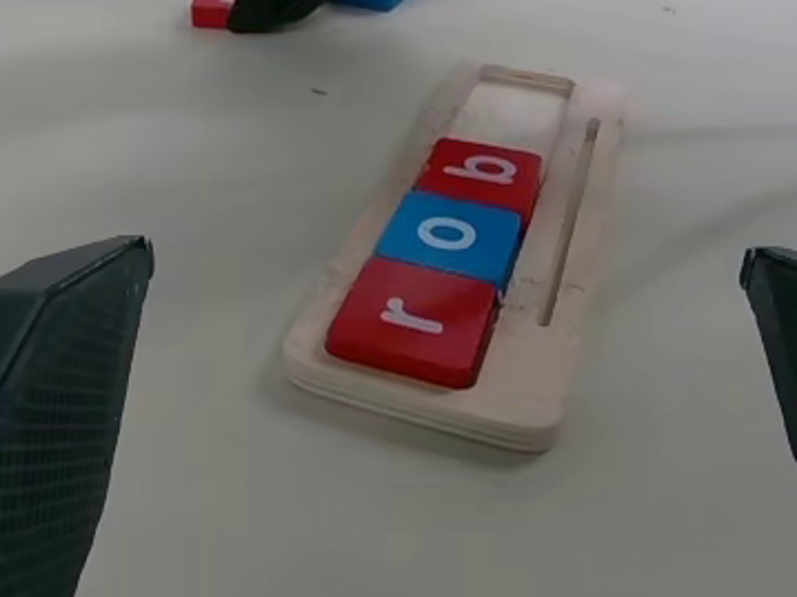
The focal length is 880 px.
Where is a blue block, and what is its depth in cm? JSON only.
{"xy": [440, 234], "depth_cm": 23.3}
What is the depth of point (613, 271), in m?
0.241
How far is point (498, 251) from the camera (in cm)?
22.7
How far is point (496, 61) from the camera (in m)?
0.349
